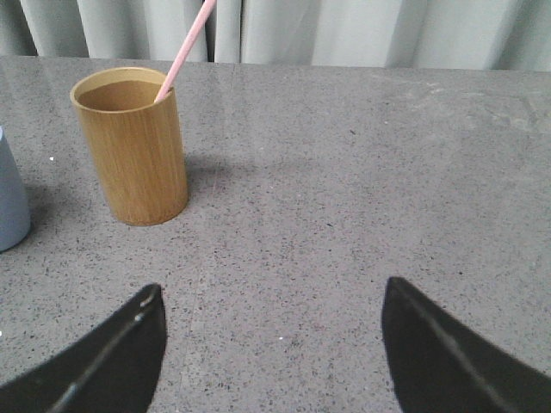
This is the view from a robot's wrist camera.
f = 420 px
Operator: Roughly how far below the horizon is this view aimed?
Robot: approx. 44 deg
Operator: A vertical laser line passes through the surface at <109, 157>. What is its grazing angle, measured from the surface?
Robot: approx. 3 deg
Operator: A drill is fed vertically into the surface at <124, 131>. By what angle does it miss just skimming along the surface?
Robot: approx. 0 deg
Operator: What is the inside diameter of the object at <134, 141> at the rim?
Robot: approx. 7.2 centimeters
